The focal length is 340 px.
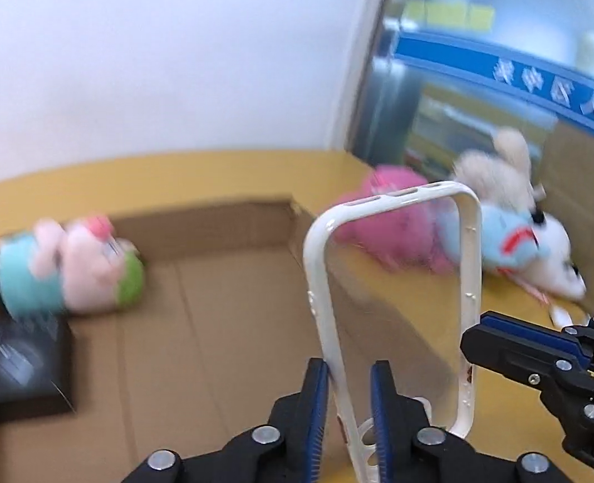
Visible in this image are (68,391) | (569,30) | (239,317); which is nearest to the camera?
(68,391)

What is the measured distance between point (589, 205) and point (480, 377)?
0.44 metres

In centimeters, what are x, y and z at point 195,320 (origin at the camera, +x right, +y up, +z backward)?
(-11.5, -8.5, -36.6)

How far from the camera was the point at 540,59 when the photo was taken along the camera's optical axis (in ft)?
1.71

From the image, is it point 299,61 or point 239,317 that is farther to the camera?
point 299,61

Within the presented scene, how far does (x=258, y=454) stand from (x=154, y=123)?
0.90 m

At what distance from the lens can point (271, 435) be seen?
75mm

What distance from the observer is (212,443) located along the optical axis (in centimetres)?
24.6

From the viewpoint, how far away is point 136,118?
0.77 meters

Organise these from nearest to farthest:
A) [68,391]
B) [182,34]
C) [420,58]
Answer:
[68,391], [182,34], [420,58]

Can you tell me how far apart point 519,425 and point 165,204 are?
643 mm

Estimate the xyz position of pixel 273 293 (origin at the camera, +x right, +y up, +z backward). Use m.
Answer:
(-0.030, -0.064, -0.425)

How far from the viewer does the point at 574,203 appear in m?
0.52

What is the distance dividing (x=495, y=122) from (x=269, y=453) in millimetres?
816

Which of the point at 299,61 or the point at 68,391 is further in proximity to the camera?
the point at 299,61

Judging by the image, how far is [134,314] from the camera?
0.36m

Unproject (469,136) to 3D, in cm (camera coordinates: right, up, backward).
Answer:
(40.7, 26.8, -73.9)

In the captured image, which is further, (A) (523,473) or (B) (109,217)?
(B) (109,217)

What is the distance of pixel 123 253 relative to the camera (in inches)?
13.74

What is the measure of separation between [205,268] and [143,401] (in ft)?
0.69

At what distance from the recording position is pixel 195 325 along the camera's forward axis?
361mm

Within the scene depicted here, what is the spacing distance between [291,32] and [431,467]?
3.209ft

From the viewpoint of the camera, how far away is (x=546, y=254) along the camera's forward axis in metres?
0.46
